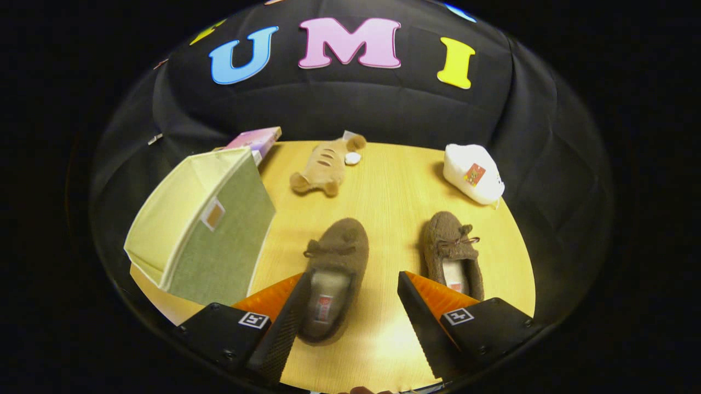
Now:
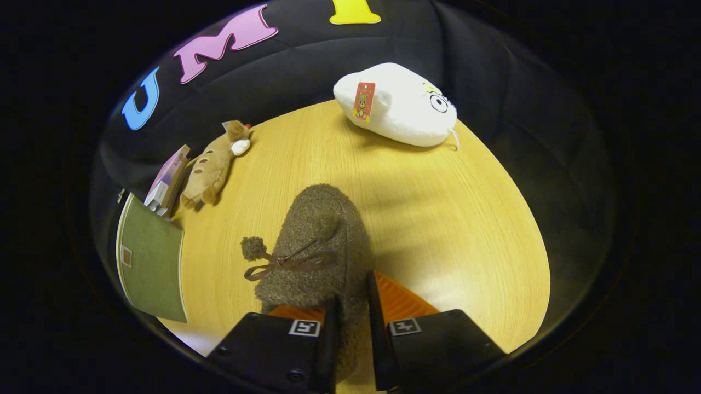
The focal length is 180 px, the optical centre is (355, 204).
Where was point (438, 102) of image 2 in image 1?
[498, 182]
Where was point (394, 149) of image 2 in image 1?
[465, 201]
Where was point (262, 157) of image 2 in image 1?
[374, 174]
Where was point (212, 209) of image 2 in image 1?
[326, 200]
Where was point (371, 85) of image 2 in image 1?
[482, 169]
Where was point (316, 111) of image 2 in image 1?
[409, 152]
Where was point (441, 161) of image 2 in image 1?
[487, 215]
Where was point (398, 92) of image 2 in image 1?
[486, 174]
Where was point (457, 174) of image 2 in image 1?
[493, 222]
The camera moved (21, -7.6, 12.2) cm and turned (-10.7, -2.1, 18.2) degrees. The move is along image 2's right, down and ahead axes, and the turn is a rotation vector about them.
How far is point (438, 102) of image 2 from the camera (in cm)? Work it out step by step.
Same point in image 1: (498, 182)
Lens distortion: too large to triangulate
Depth by eye ≈ 18.0 cm
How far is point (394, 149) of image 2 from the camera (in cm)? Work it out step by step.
Same point in image 1: (465, 201)
Lens distortion: too large to triangulate
Depth by eye ≈ 24.8 cm
